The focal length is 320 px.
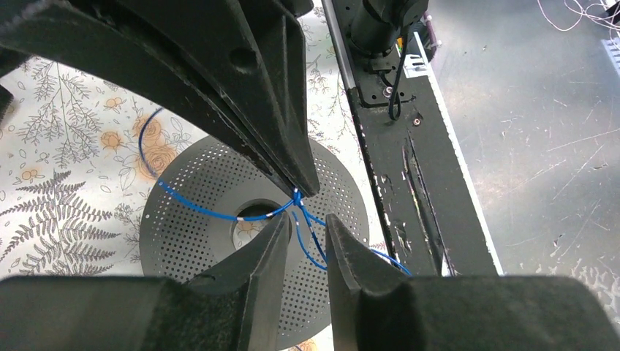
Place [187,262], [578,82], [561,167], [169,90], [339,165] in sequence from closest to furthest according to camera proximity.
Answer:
[169,90], [187,262], [339,165], [561,167], [578,82]

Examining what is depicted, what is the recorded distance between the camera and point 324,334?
32.3 centimetres

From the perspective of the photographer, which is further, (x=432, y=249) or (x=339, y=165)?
(x=432, y=249)

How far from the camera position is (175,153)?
349mm

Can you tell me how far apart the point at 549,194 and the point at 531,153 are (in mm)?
60

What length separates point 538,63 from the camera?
485 millimetres

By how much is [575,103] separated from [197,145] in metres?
0.548

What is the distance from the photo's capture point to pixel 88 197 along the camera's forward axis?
321mm

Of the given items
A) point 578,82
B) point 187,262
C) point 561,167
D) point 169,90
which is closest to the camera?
point 169,90

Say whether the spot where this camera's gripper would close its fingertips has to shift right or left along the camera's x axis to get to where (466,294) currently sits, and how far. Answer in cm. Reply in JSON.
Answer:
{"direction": "right", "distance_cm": 1.8}

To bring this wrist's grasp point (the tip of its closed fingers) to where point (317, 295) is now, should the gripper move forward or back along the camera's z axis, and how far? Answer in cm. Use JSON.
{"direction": "forward", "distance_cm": 12.1}

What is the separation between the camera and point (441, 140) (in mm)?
411

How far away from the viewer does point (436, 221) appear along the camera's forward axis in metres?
0.378

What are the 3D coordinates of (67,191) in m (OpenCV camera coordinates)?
(-0.250, 0.013, 0.319)

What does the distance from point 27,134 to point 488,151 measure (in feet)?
1.789

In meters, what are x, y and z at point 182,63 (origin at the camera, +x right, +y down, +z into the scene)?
(-0.039, -0.034, 0.094)

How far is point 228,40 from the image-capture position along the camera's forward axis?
0.086m

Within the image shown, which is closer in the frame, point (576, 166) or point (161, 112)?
point (161, 112)

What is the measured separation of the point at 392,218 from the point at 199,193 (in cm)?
21.8

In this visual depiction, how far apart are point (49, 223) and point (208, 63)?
32.5cm

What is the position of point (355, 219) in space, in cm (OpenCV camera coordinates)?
(4.2, 3.8, 29.7)

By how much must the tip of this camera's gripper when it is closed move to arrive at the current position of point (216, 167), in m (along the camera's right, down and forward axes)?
(-0.084, -0.029, 0.135)

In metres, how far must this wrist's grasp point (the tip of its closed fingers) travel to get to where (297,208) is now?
0.140

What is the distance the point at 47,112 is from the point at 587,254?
0.669m

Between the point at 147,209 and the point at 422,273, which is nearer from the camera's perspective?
the point at 147,209

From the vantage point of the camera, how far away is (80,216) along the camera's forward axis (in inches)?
12.37

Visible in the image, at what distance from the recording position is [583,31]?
0.522 meters
